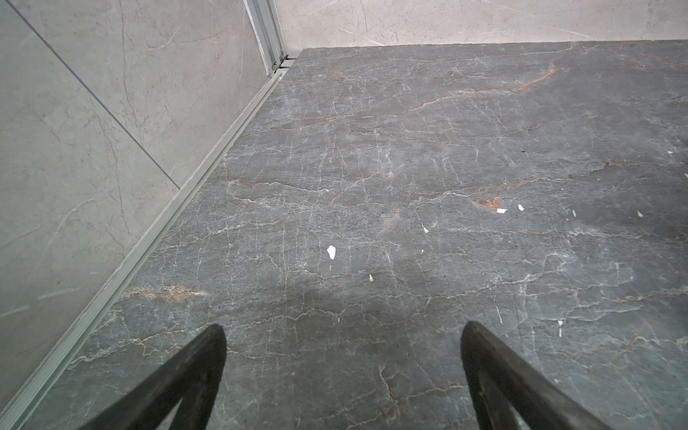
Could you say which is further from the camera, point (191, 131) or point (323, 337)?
point (191, 131)

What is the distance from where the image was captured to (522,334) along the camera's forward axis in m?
0.13

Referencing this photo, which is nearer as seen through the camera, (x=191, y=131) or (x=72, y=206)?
(x=72, y=206)

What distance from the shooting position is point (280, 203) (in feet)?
0.69

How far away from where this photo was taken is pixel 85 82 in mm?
209

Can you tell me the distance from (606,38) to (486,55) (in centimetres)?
16.8

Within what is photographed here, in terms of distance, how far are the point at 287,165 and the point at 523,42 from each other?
0.38 meters

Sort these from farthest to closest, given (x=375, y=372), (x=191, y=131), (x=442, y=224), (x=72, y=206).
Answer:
(x=191, y=131), (x=72, y=206), (x=442, y=224), (x=375, y=372)

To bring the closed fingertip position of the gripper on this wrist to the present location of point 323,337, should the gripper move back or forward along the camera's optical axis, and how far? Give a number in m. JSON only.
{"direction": "forward", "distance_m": 0.051}

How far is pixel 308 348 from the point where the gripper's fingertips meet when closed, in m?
0.06

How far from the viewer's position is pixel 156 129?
0.894 ft

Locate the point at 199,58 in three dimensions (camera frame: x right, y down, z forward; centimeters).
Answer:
(-18.8, -17.6, 31.3)

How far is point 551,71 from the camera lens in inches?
10.84

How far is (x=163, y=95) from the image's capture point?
275 mm

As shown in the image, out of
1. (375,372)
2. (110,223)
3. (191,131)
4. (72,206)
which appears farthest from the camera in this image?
(191,131)

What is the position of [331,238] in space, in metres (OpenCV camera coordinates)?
(-0.010, 0.025, 0.185)

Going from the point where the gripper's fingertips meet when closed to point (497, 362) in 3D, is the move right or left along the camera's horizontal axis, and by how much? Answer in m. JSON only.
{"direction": "right", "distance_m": 0.047}

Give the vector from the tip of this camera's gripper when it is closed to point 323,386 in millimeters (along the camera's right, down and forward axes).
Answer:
(-11, 42, 38)

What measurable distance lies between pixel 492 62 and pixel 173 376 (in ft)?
1.28

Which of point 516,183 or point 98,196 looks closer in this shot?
point 516,183

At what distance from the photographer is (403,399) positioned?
0.407 ft

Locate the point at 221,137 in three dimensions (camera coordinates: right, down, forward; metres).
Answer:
(-0.187, -0.094, 0.366)

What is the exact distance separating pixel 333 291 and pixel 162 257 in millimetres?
144

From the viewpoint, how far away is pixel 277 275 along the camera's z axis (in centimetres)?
17.3

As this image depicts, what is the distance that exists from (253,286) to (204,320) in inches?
1.40

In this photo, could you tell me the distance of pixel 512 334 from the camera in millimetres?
135

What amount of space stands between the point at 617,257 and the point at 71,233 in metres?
0.42
